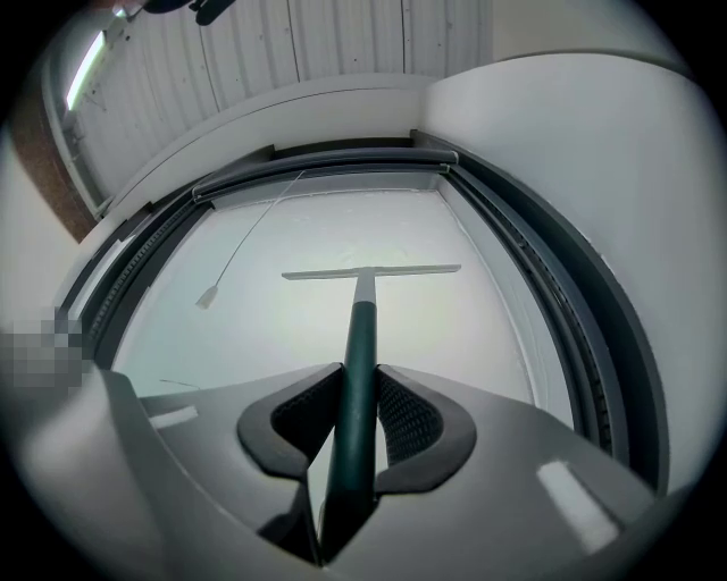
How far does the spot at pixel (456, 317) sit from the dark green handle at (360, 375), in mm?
155 mm
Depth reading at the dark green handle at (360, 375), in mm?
98 mm
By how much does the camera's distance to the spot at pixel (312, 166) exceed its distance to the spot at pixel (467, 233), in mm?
65 mm
